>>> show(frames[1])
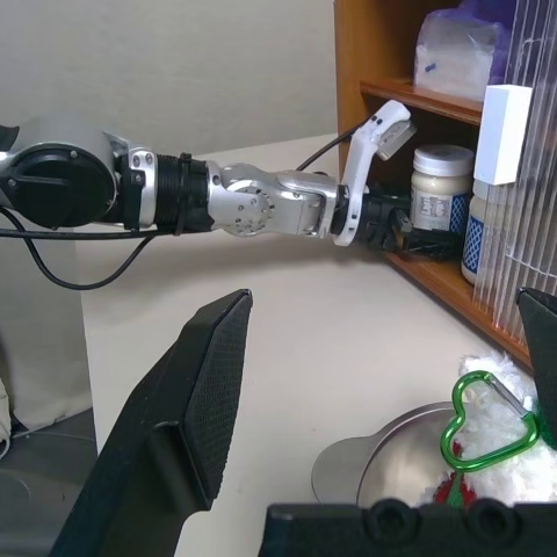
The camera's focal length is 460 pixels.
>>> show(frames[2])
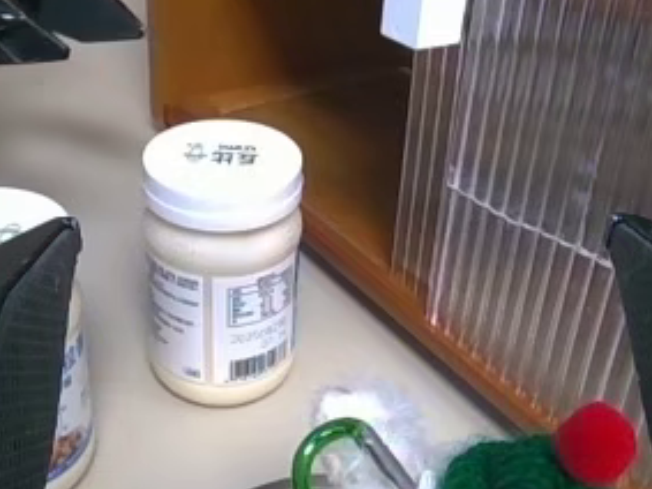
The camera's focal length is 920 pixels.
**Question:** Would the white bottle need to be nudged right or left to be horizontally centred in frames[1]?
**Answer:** left

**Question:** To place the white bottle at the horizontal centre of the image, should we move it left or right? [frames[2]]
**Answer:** right

